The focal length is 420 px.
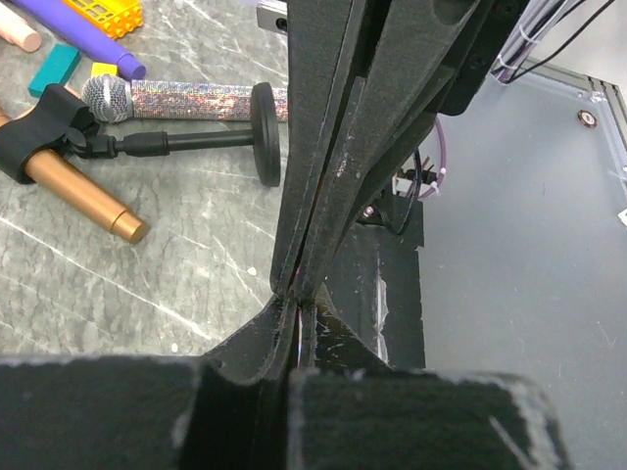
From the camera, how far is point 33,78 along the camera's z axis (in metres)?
0.465

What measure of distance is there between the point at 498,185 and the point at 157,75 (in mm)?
480

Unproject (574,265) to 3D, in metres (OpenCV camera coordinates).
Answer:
(0.360, 0.042, 0.569)

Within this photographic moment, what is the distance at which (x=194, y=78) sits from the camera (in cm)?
54.3

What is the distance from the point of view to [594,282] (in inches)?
22.23

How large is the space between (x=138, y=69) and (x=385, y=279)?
375 millimetres

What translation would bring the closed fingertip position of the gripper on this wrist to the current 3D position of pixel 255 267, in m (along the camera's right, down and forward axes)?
(-0.059, 0.016, 0.298)

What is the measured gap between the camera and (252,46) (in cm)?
59.6

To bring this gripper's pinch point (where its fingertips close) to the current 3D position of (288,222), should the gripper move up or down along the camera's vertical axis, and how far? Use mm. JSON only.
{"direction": "up", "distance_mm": 21}

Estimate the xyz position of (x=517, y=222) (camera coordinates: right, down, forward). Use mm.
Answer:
(282, -17, 575)

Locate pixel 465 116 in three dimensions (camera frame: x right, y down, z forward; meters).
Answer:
(0.236, -0.184, 0.648)

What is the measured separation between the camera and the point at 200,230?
45.0 cm

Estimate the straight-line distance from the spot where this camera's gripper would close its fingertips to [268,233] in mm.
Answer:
325

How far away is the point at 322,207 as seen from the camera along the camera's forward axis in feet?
0.336

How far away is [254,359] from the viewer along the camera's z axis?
79 millimetres

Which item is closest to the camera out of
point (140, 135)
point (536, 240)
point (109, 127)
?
point (140, 135)

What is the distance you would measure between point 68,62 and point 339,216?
1.693 feet

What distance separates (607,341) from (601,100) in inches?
19.56

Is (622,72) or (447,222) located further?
(622,72)

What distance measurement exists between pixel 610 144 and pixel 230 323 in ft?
2.373

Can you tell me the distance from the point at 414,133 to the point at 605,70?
3.324 feet

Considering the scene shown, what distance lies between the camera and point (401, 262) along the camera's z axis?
1.615 ft

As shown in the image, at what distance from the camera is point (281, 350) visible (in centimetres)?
8.6

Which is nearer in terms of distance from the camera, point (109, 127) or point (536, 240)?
point (109, 127)

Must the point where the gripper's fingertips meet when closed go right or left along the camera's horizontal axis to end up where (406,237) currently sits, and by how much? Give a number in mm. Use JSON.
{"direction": "right", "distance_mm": 115}

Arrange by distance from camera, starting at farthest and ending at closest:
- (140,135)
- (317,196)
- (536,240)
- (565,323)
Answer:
(536,240) → (565,323) → (140,135) → (317,196)

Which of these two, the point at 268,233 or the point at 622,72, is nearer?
the point at 268,233
